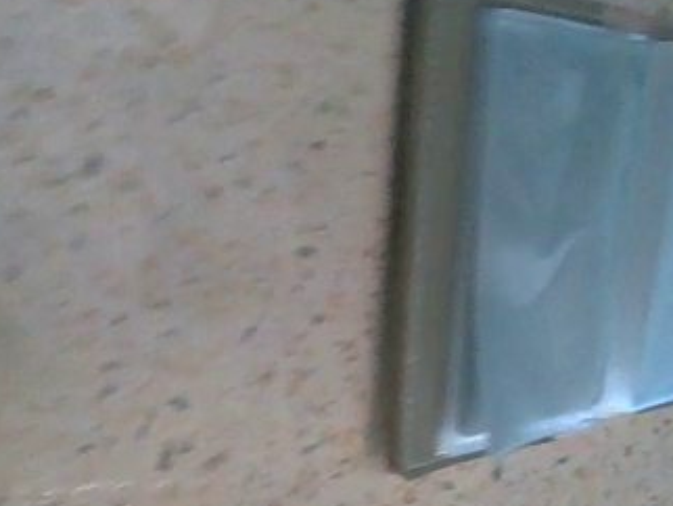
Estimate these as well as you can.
[INFO] the point at (370,15) depth (from camera): 0.162 meters
[INFO] camera depth of the point at (153,475): 0.141 meters
[INFO] distance between the point at (5,308) and the point at (370,15): 0.089 meters
